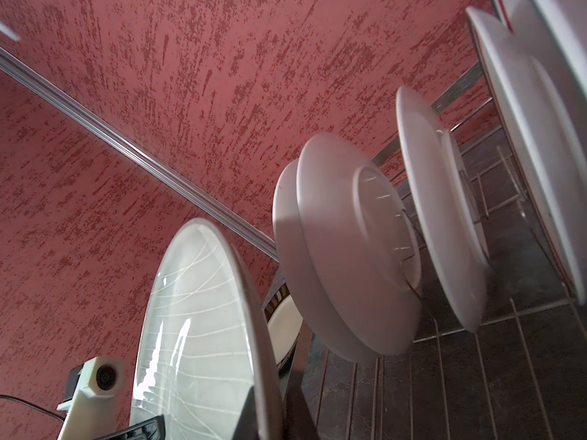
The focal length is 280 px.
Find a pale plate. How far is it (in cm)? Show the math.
Position in the image: (355, 223)
Edge pixels: (316, 135), (406, 350)
Size in the image = sqrt((406 - 316)**2 + (350 - 135)**2) = 233 px
Physical size ~ 18.6 cm
Depth = focal length * physical size / size in the image = 280 * 18.6 / 233 = 22.4 cm
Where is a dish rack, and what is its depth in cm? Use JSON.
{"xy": [534, 408], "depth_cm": 18.9}
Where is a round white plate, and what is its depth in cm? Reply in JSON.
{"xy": [548, 153], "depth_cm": 11.6}
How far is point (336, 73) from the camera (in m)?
0.431
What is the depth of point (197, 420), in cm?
16.3
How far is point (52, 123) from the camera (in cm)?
75.3
